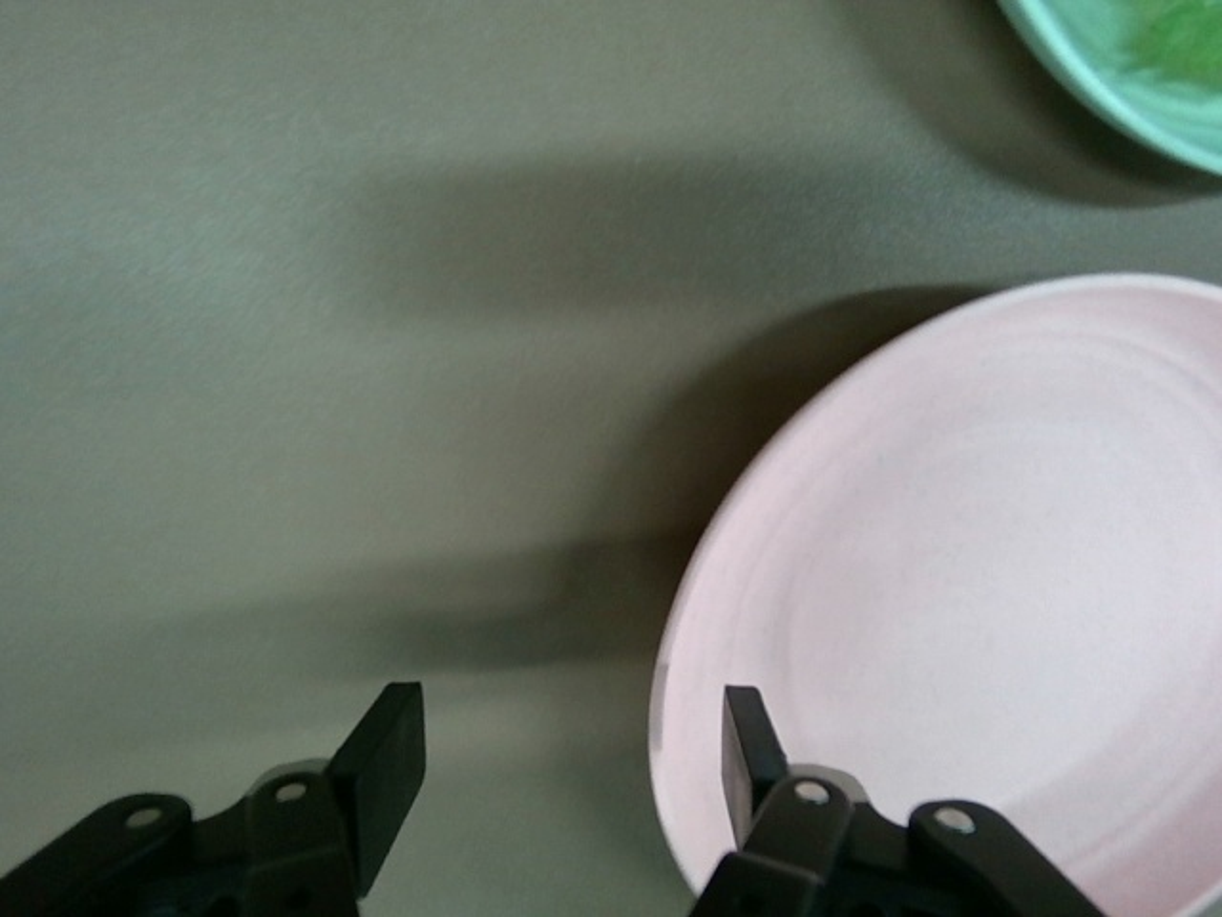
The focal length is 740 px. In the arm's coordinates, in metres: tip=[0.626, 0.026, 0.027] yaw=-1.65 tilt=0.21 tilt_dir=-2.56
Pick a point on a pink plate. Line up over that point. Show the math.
Pink plate: at (993, 595)
Spot straight below the gripper: (561, 668)
Gap right in the picture ≈ 0.122 m
Gap up in the picture ≈ 0.012 m
Picture right, in the arm's axes = (cos(yaw), sin(yaw)) = (cos(-1.65), sin(-1.65)) = (-0.079, -0.997)
Picture up, in the arm's axes = (-sin(yaw), cos(yaw)) = (0.997, -0.079)
Move = gap right × picture right + gap up × picture up = 0.122 × (-0.079, -0.997) + 0.012 × (0.997, -0.079) = (0.002, -0.123) m
Goal = tip + move = (0.626, 0.026) + (0.002, -0.123) = (0.628, -0.097) m
Distance to move = √(0.002² + (-0.123)²) = 0.123 m
Lined up to begin with (within 0.02 m)? 0.123 ≥ 0.02, so no
